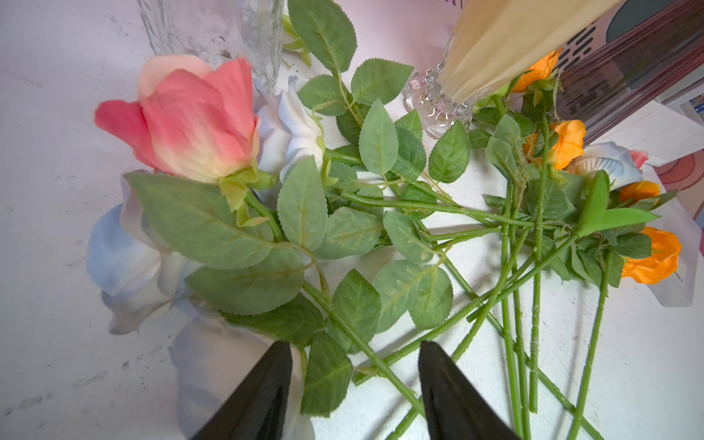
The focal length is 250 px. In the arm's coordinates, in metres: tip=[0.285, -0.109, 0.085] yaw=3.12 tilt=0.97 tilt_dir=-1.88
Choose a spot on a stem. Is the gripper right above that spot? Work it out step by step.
Stem: at (605, 272)
Going straight down, the gripper lands at: (330, 352)
Gap right in the picture ≈ 0.327 m
Gap up in the picture ≈ 0.069 m
Picture right, in the arm's axes = (cos(yaw), sin(yaw)) = (cos(3.12), sin(3.12)) = (-1.000, 0.022)
Picture up, in the arm's axes = (-sin(yaw), cos(yaw)) = (-0.022, -1.000)
Move = gap right × picture right + gap up × picture up = 0.327 × (-1.000, 0.022) + 0.069 × (-0.022, -1.000) = (-0.329, -0.062) m
New position = tip + move = (0.285, -0.109) + (-0.329, -0.062) = (-0.044, -0.171) m
Length of the move = √((-0.329)² + (-0.062)²) = 0.335 m
Lined up (within 0.02 m)? 0.335 ≥ 0.02, so no
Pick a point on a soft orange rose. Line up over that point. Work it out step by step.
Soft orange rose: at (568, 149)
Going straight down, the gripper lands at: (330, 352)
Gap right in the picture ≈ 0.296 m
Gap up in the picture ≈ 0.203 m
Picture right, in the arm's axes = (cos(yaw), sin(yaw)) = (cos(3.12), sin(3.12)) = (-1.000, 0.022)
Picture up, in the arm's axes = (-sin(yaw), cos(yaw)) = (-0.022, -1.000)
Move = gap right × picture right + gap up × picture up = 0.296 × (-1.000, 0.022) + 0.203 × (-0.022, -1.000) = (-0.300, -0.196) m
New position = tip + move = (0.285, -0.109) + (-0.300, -0.196) = (-0.015, -0.305) m
Length of the move = √((-0.300)² + (-0.196)²) = 0.358 m
Already lined up (within 0.02 m)? 0.358 ≥ 0.02, so no
